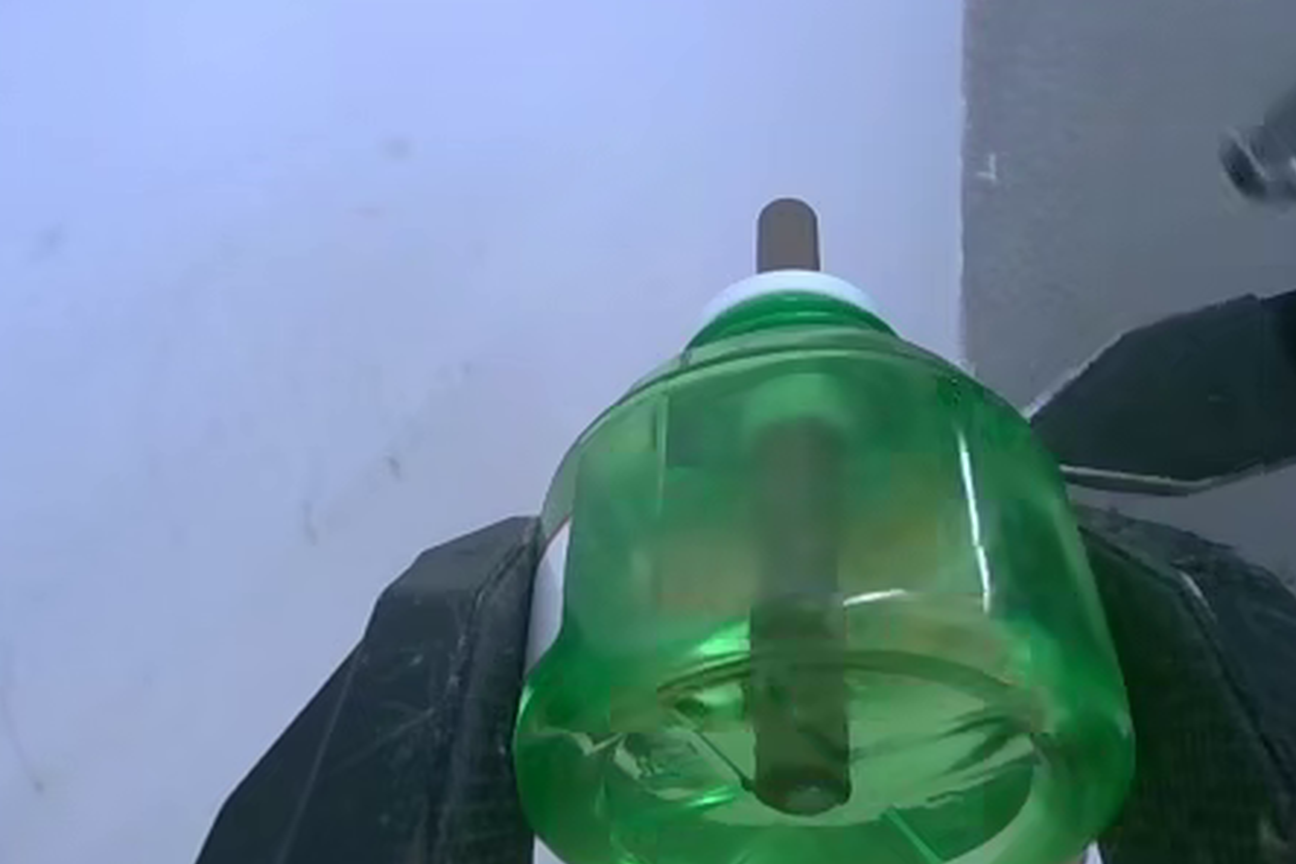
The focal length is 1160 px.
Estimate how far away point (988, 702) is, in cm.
7.2
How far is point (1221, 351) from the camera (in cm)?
15.6
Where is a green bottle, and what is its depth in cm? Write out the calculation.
Location: (824, 699)
Edges: (527, 688), (1075, 532)
Size in pixels = √((1075 − 527)² + (688 − 532)²) = 570 px
Physical size ≈ 3.9 cm
Distance from the camera = focal length × physical size ÷ size in pixels = 1160 × 3.9 ÷ 570 = 7.9 cm
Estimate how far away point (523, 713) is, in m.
0.08
